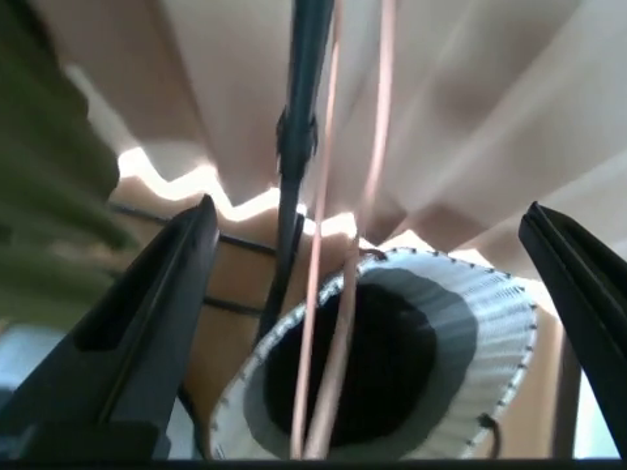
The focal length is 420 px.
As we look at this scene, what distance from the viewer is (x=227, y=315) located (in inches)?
40.98

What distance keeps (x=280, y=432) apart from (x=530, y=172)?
0.60 m

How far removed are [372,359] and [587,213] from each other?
567mm

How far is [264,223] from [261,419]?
0.51m

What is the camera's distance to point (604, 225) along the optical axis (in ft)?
2.31

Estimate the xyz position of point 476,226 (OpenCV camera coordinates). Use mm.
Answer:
(340, -17, 868)

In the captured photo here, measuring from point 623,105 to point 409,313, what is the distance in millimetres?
657

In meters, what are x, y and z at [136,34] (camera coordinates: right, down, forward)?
(-0.243, -0.277, 0.605)

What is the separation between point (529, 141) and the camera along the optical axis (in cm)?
54.9

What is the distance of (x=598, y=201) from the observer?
645 mm

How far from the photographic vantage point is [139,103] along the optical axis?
76.5 centimetres

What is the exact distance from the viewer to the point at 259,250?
42.67 inches

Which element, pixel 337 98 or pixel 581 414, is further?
pixel 581 414

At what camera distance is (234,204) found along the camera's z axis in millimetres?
1103

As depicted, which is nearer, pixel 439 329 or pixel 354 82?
pixel 354 82

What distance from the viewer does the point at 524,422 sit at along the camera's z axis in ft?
3.39

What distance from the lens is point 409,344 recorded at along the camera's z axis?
1015mm

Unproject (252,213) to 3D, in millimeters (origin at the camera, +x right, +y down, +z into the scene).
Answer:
(-151, -54, 1107)

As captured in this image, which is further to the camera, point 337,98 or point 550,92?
point 337,98

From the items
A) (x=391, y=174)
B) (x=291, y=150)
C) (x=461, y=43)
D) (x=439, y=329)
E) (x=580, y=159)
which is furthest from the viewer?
(x=439, y=329)

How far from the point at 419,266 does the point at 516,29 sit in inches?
17.80

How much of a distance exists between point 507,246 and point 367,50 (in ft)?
2.06

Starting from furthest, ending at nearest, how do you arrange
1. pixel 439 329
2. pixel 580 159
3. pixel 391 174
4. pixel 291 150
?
1. pixel 439 329
2. pixel 391 174
3. pixel 580 159
4. pixel 291 150
